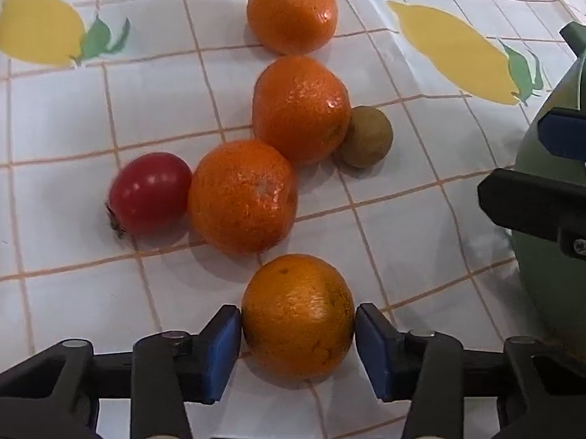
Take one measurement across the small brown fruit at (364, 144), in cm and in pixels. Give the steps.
True size ≈ 3.1 cm
Opposite edges: (354, 170), (379, 109)
Apparent size = √((379 - 354)² + (170 - 109)²) = 66 px
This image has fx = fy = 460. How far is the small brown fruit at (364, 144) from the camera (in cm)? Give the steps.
Depth = focal length · true size / apparent size = 460 · 3.1 / 66 = 21.6 cm
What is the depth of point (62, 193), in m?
0.171
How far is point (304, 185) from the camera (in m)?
0.206
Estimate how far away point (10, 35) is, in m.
0.194
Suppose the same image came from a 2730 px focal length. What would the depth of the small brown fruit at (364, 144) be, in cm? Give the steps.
Depth = focal length · true size / apparent size = 2730 · 3.1 / 66 = 128.2 cm
